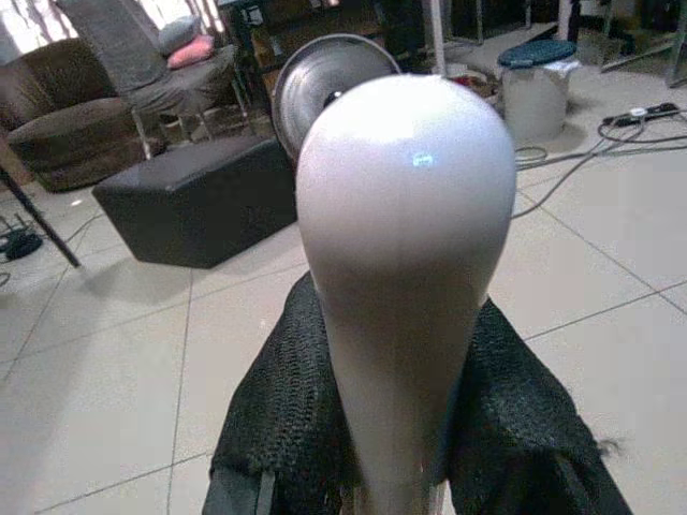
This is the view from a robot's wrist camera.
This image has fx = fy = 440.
(1) Identify the one closer to the camera: the spot at pixel (173, 429) or the spot at pixel (510, 353).
Solution: spot at pixel (510, 353)
(2) Depth to the spot at pixel (96, 490), please. I need it in m.
Solution: 0.813
(3) Where along the depth axis is the spot at pixel (298, 185), counting from the camera in m?
Solution: 0.060
